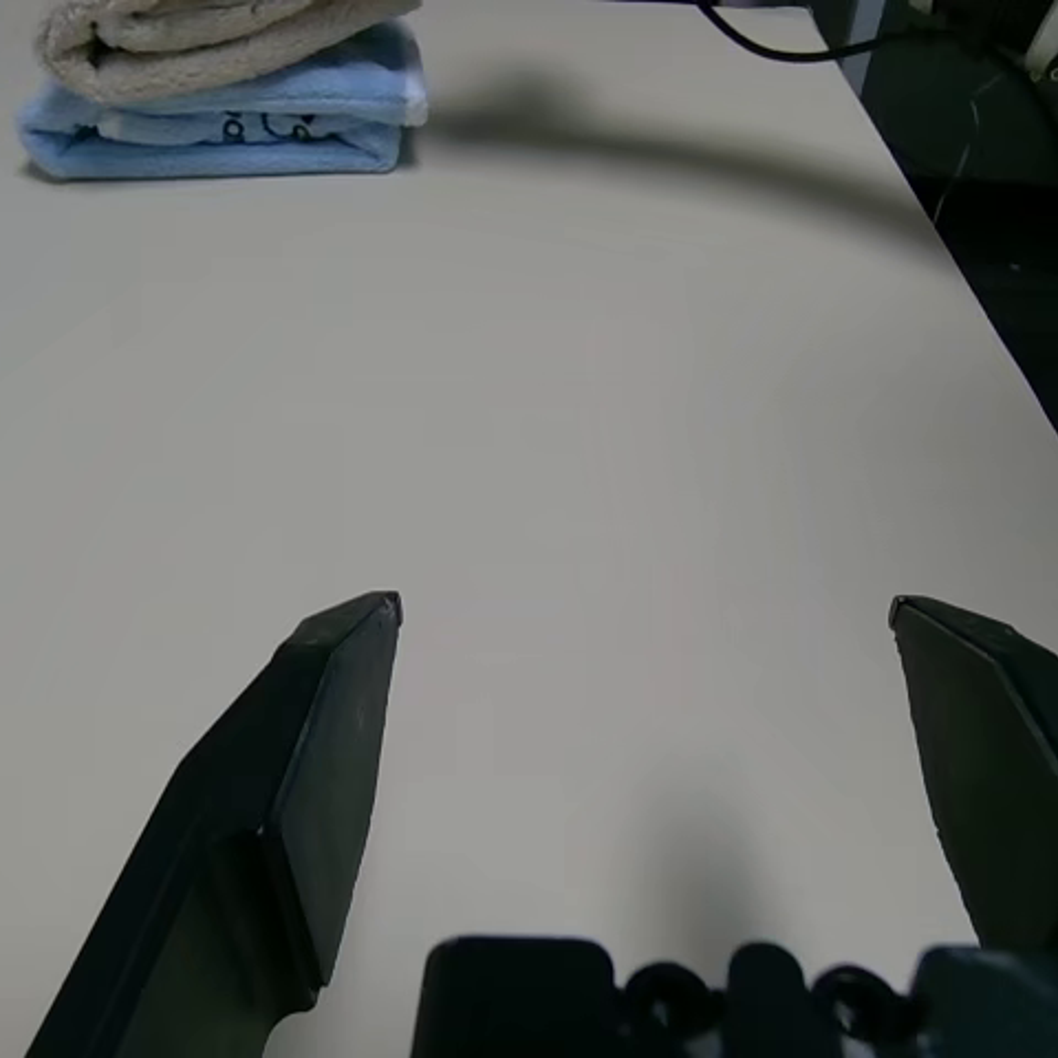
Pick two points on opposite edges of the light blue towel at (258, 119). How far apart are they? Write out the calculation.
Physical size ≈ 18.3 cm
Edges: (33, 161), (423, 90)
Size in the image = sqrt((423 - 33)^2 + (161 - 90)^2) = 396 px
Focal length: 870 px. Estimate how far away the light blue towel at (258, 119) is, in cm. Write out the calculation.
Distance = focal length * physical size / size in the image = 870 * 18.3 / 396 = 40.2 cm
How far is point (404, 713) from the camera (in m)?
0.201
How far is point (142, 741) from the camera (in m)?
0.188
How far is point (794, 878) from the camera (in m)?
0.176
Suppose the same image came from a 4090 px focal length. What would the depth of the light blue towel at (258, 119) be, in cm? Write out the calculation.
Distance = focal length * physical size / size in the image = 4090 * 18.3 / 396 = 189.0 cm
